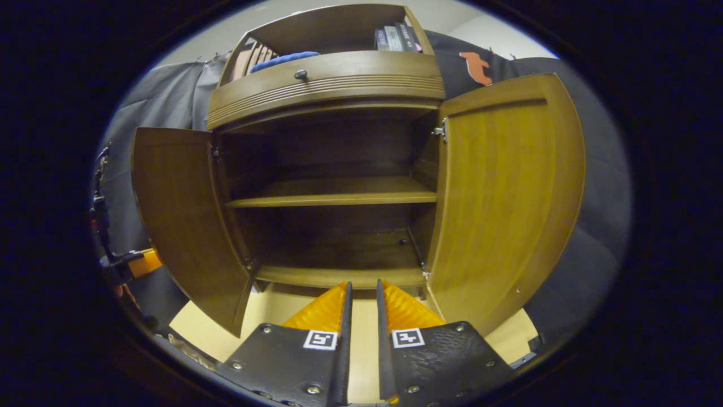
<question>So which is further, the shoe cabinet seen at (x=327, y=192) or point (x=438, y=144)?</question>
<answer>The shoe cabinet seen at (x=327, y=192)</answer>
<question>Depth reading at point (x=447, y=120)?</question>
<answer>About 0.261 m</answer>
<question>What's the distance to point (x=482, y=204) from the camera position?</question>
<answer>About 0.208 m</answer>
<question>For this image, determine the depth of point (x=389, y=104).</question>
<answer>About 0.272 m</answer>
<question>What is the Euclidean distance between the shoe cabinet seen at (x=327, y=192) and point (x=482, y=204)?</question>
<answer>About 0.325 m</answer>
